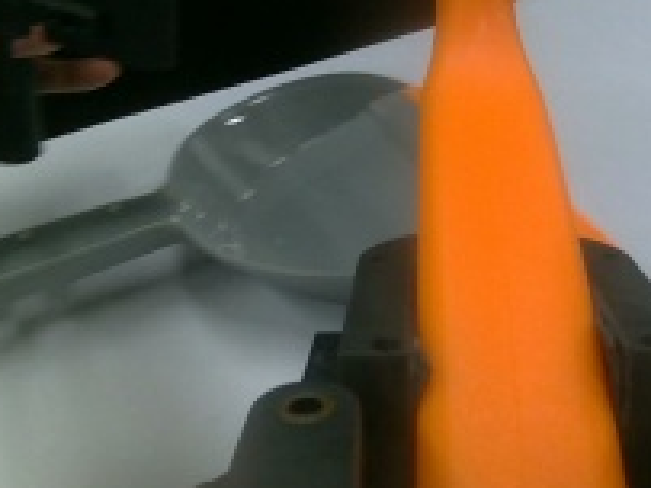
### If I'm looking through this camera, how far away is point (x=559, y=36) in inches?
roughly 16.5 in

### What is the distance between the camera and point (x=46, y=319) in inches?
roughly 11.8 in

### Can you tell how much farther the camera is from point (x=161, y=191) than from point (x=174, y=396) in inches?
roughly 1.6 in

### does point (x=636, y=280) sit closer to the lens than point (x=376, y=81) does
yes

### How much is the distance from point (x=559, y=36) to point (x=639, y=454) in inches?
roughly 15.5 in

